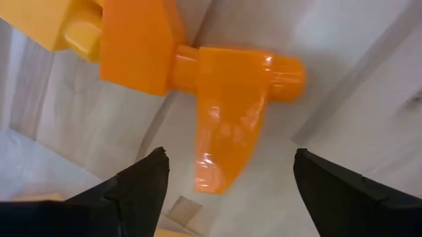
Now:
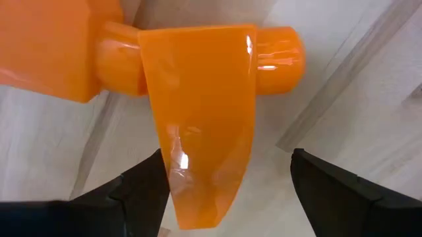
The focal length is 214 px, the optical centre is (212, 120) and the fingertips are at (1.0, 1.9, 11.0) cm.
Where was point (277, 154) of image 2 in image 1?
[291, 146]
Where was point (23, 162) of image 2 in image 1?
[103, 139]
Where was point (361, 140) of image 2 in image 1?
[363, 141]
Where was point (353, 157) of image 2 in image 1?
[356, 155]
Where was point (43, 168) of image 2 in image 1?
[115, 145]
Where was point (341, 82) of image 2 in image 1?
[346, 90]
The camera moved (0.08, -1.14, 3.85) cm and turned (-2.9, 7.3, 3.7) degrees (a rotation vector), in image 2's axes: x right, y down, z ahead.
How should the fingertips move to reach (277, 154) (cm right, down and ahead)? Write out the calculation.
Match in image 1: (291, 146)
Lens distortion: small
Without the rotation = (291, 146) rotated by (2.9, -7.3, -3.7) degrees = (262, 130)
Parallax in y = 130 − 154 = -24 px
Pixels from centre = 130 − 120 = 10 px
Depth = (focal length × move down − pixels from centre × move ahead) ÷ parallax = (214 × (-1.14) − 10 × 3.85) ÷ (-24) = (-243.96 − 38.5) ÷ (-24) = -282.46 ÷ (-24) = 11.8 cm
Right of the camera = (x − centre x) × depth ÷ focal length = (277 − 212) × 11.8 ÷ 214 = 3.6 cm
Down from the camera = (y − centre y) × depth ÷ focal length = (154 − 120) × 11.8 ÷ 214 = 1.9 cm
From the fingertips = (right, down, depth) − fingertips = (3.6, 1.9, 11.8) − (1.0, 1.9, 11.0) = (2.6, 0.0, 0.8) cm
Would closing now pinch that exact spot? maybe
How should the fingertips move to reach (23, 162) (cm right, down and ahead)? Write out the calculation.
Match in image 1: (103, 139)
Lens distortion: small
Without the rotation = (103, 139) rotated by (2.9, -7.3, -3.7) degrees = (68, 138)
Parallax in x = 68 − 23 = 45 px
Pixels from centre = 68 − 212 = -144 px
Depth = (focal length × move right − pixels from centre × move ahead) ÷ parallax = (214 × 0.08 − (-144) × 3.85) ÷ 45 = (17.12 − (-554.4)) ÷ 45 = 571.52 ÷ 45 = 12.7 cm
Right of the camera ≈ -11.4 cm
Down from the camera ≈ 2.5 cm
From the fingertips = (right, down, depth) − fingertips = (-11.4, 2.5, 12.7) − (1.0, 1.9, 11.0) = (-12.4, 0.6, 1.7) cm
Would closing now pinch that exact spot? no
